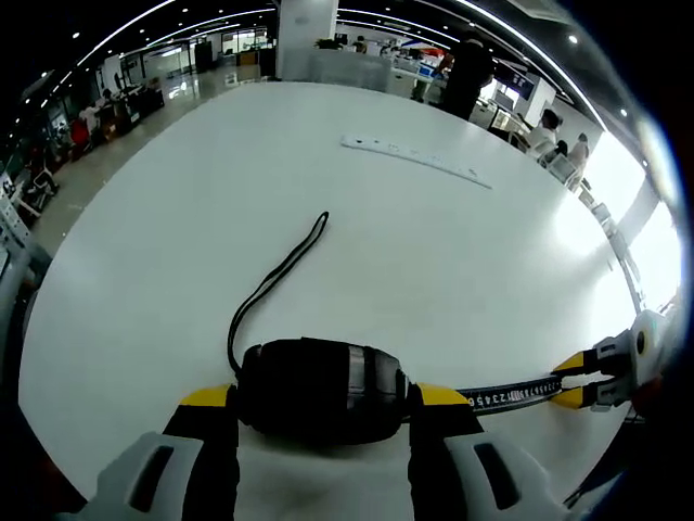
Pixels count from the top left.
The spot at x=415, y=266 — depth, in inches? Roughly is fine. Roughly 9 inches
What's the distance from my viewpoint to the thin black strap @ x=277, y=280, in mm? Roughly 195 millimetres
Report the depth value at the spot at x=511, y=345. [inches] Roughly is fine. Roughly 7 inches
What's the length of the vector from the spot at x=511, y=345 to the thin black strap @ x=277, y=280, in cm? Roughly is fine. Roughly 25 centimetres
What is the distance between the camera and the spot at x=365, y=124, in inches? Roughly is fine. Roughly 16 inches
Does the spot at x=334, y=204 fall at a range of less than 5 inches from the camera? No
